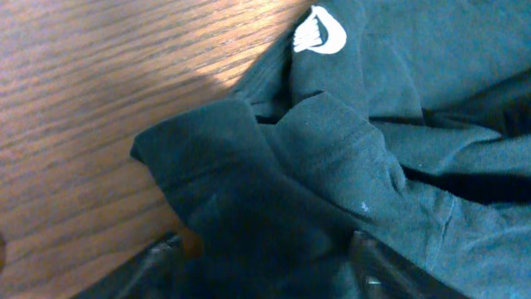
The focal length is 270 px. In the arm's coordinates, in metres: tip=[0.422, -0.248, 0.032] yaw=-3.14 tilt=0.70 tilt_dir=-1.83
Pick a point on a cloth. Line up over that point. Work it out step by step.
Cloth: at (363, 136)
Going straight down, the gripper lands at: (264, 245)
Offset right in the picture ≈ 0.036 m
Offset up in the picture ≈ 0.040 m
Picture right, in the arm's axes = (cos(yaw), sin(yaw)) = (cos(-3.14), sin(-3.14)) = (-1.000, -0.002)
Picture up, in the arm's axes = (-sin(yaw), cos(yaw)) = (0.002, -1.000)
Move = offset right × picture right + offset up × picture up = 0.036 × (-1.000, -0.002) + 0.040 × (0.002, -1.000) = (-0.036, -0.040) m
Target = tip + move = (0.422, -0.248) + (-0.036, -0.040) = (0.386, -0.288) m
Length of the move = √((-0.036)² + (-0.040)²) = 0.054 m
Lined up before moving (within 0.02 m)? 0.054 ≥ 0.02, so no
